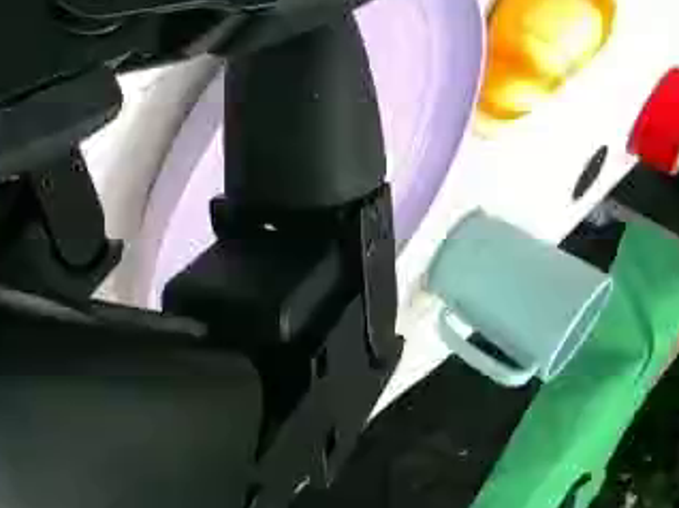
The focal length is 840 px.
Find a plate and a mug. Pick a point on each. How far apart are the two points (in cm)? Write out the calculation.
Plate: pixel (443, 75), depth ~ 38.3 cm
Mug: pixel (509, 302), depth ~ 52.1 cm
Difference in the image plane ~ 14.2 cm
Depth difference = 52.1 - 38.3 = 13.8 cm
Distance = sqrt(difference in the image plane**2 + depth difference**2) = sqrt(14.2**2 + 13.8**2) = 19.8 cm
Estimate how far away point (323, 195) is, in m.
0.116
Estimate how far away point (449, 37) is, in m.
0.368
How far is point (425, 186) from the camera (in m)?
0.410
